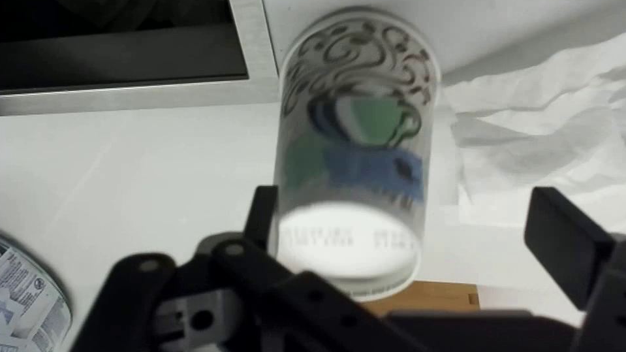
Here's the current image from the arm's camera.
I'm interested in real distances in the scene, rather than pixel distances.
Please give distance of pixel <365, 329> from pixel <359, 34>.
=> Roughly 6.6 inches.
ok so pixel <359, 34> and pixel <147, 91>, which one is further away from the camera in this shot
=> Pixel <147, 91>.
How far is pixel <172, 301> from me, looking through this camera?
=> Roughly 4.2 inches.
